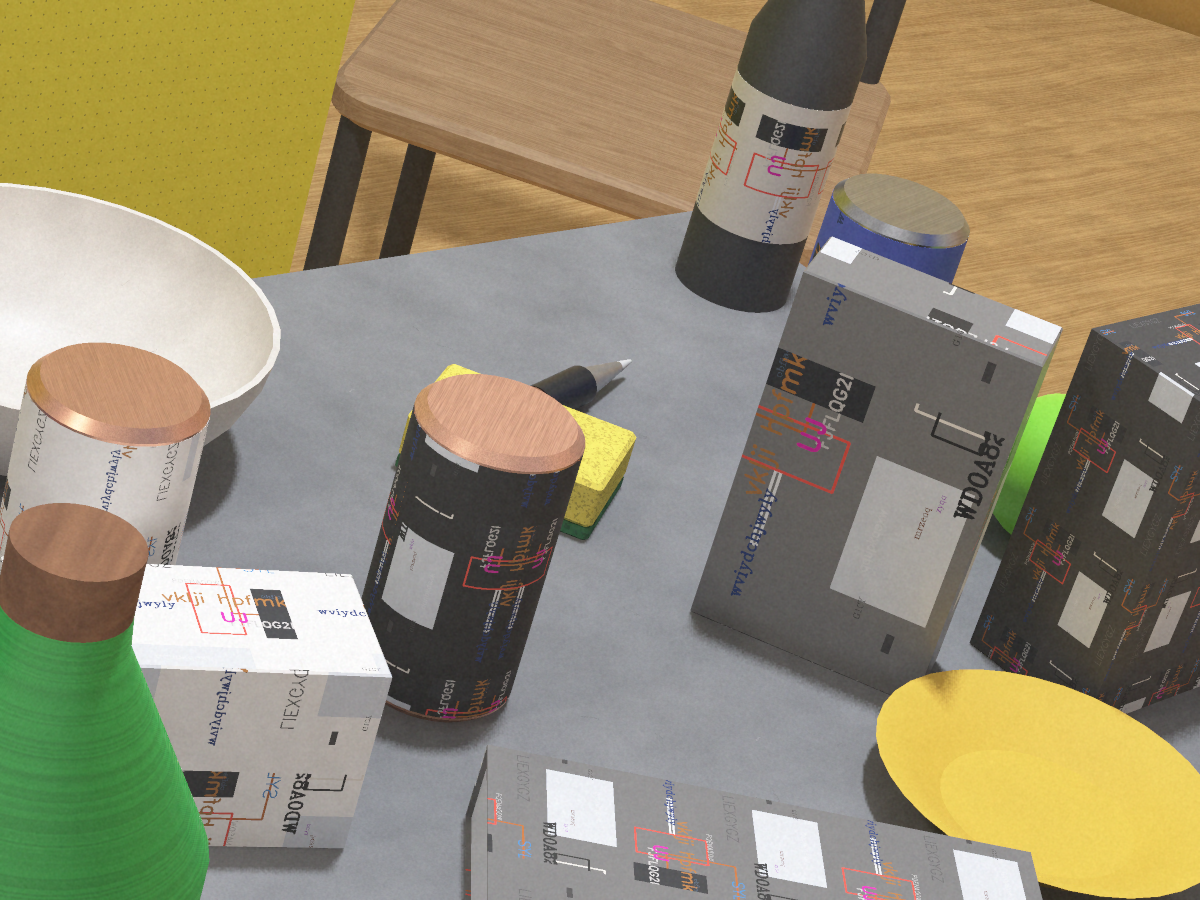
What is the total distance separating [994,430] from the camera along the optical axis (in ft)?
4.042

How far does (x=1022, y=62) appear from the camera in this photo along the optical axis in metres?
4.355

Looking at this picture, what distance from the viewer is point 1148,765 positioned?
1.273 m

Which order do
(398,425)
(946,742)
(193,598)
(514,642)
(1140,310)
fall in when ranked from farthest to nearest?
1. (1140,310)
2. (398,425)
3. (946,742)
4. (514,642)
5. (193,598)

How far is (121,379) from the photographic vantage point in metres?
1.108

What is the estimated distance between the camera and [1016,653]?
52.39 inches

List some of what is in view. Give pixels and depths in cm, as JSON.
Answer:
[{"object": "box", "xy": [873, 466], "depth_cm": 125.6}]

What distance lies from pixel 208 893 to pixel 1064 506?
421 mm

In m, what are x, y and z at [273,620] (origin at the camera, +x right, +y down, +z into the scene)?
(-0.114, 0.059, 1.083)

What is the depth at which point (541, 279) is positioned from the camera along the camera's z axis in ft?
5.065

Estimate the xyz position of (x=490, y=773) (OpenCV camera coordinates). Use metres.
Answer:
(-0.039, 0.116, 1.116)

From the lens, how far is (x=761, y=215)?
5.071 ft

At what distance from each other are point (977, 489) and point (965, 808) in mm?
127

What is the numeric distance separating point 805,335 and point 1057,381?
229.5cm

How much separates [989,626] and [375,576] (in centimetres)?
30.0

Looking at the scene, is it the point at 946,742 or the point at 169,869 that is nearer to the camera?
the point at 169,869

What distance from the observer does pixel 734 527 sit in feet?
4.225

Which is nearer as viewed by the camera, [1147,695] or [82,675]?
[82,675]
